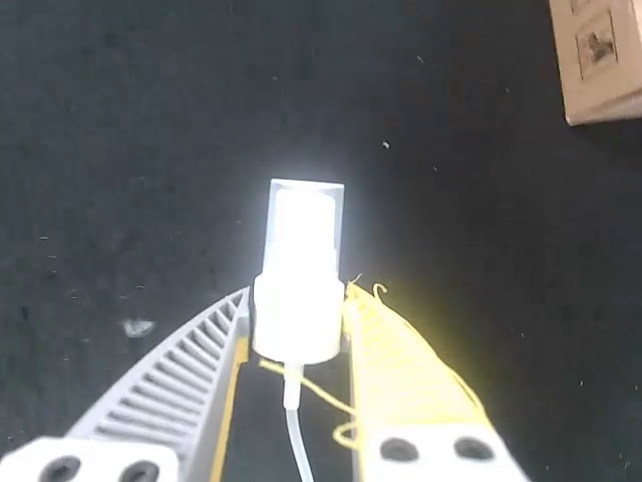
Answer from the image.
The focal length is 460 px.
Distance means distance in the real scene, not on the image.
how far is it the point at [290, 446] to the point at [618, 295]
My estimate is 17.5 cm.
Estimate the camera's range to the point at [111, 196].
The point at [111, 196] sits about 21.8 cm away.
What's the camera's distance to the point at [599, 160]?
22.6 cm.
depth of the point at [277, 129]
The depth is 22.1 cm.
